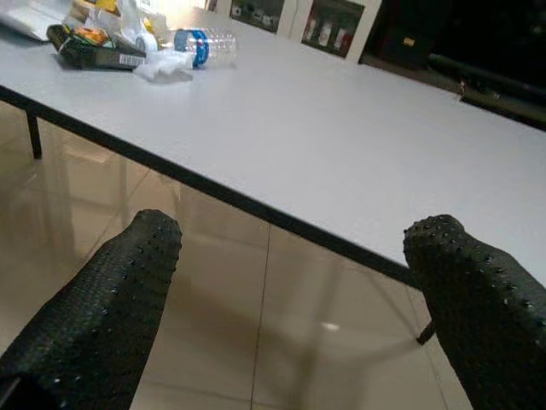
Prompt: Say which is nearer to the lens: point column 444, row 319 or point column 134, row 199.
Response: Of point column 444, row 319 and point column 134, row 199, the one in front from the camera's view is point column 444, row 319.

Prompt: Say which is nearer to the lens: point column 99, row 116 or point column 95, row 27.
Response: Of point column 99, row 116 and point column 95, row 27, the one in front from the camera's view is point column 99, row 116.

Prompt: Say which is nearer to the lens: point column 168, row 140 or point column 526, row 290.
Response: Of point column 168, row 140 and point column 526, row 290, the one in front from the camera's view is point column 526, row 290.

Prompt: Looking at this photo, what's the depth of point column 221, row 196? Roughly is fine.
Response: Point column 221, row 196 lies at roughly 275 millimeters from the camera.

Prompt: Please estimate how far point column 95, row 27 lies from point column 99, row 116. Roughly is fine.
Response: The estimated distance from point column 99, row 116 to point column 95, row 27 is 183 millimeters.

